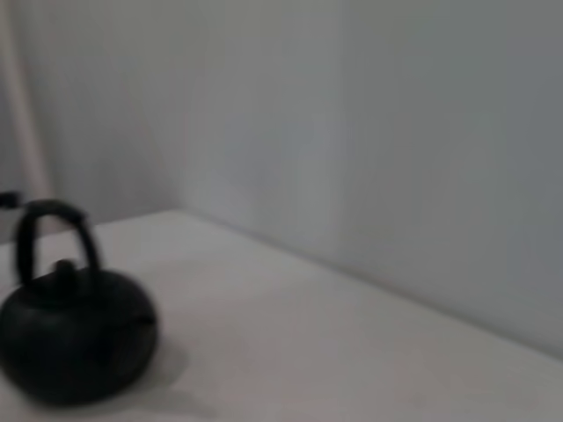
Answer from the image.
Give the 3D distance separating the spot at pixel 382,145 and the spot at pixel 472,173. Approximately 4.2 inches
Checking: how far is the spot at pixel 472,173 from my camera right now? Approximately 19.3 inches
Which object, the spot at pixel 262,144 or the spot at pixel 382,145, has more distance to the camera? The spot at pixel 262,144
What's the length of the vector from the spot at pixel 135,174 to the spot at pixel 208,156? Approximately 11.3 inches
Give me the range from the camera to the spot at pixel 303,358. Approximately 18.3 inches
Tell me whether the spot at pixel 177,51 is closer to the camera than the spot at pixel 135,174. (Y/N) Y
